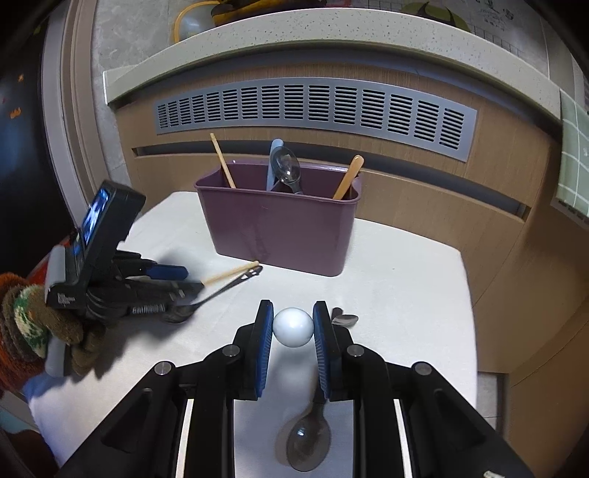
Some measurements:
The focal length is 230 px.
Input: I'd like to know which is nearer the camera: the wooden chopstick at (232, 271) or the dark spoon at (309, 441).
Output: dark spoon
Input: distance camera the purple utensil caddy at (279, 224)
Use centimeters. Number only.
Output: 24.2
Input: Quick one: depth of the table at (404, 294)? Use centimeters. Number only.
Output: 24.7
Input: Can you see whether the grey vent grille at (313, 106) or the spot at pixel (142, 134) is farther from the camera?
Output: spot at pixel (142, 134)
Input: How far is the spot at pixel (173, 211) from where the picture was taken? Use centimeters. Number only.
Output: 40.6
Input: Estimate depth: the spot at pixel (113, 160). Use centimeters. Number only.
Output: 45.8
